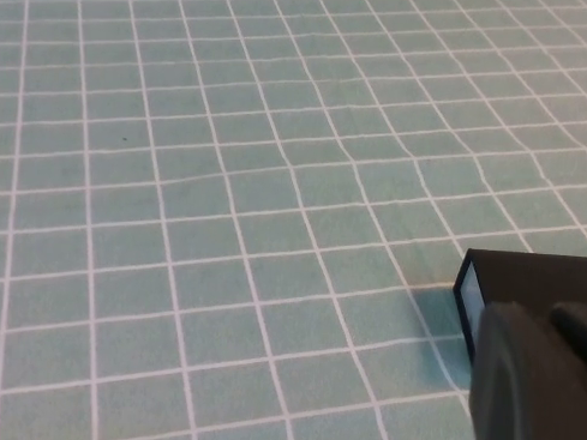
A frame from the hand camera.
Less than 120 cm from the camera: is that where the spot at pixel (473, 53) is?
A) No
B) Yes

B

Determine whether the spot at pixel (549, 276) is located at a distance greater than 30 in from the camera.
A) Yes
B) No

B

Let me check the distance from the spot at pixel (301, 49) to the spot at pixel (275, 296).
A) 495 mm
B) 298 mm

B

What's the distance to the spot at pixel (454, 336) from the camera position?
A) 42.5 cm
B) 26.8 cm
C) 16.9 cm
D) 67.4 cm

A

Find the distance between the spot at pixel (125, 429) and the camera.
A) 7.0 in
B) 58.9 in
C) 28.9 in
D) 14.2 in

D

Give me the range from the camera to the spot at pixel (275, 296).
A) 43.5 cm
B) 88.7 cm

A

